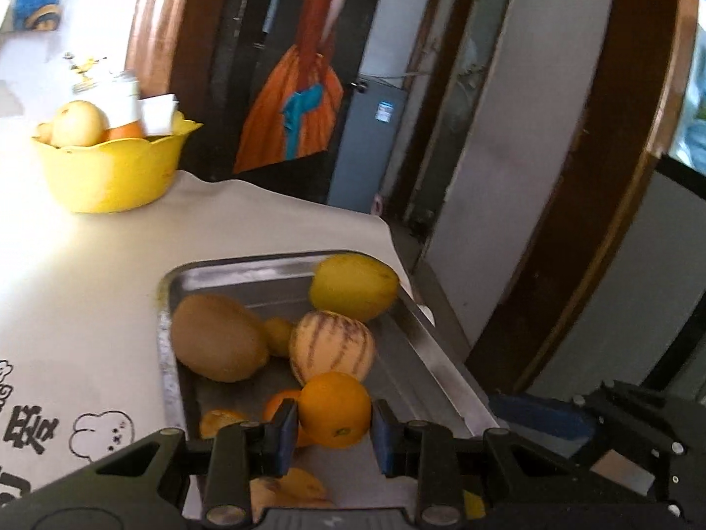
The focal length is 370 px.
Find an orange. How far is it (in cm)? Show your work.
Pixel: (335, 408)
Edge pixels: (330, 371), (341, 448)
Size in pixels = sqrt((341 - 330)^2 + (448 - 371)^2) = 78 px
Physical size: about 3.3 cm
Depth = focal length * physical size / size in pixels = 370 * 3.3 / 78 = 15.7 cm
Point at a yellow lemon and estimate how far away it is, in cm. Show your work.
Pixel: (355, 286)
Edge pixels: (314, 274), (396, 298)
Size in pixels = sqrt((396 - 314)^2 + (298 - 274)^2) = 85 px
Physical size: about 6.5 cm
Depth = focal length * physical size / size in pixels = 370 * 6.5 / 85 = 28.3 cm
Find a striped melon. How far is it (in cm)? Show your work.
Pixel: (333, 346)
Edge pixels: (289, 350), (374, 344)
Size in pixels = sqrt((374 - 289)^2 + (350 - 344)^2) = 85 px
Physical size: about 5.2 cm
Depth = focal length * physical size / size in pixels = 370 * 5.2 / 85 = 22.6 cm
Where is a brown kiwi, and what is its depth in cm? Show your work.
Pixel: (217, 343)
Edge pixels: (196, 373), (241, 305)
Size in pixels = sqrt((241 - 196)^2 + (373 - 305)^2) = 82 px
Physical size: about 4.9 cm
Depth = focal length * physical size / size in pixels = 370 * 4.9 / 82 = 22.1 cm
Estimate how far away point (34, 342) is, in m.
0.199
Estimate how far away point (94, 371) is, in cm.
20.1
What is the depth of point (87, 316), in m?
0.234
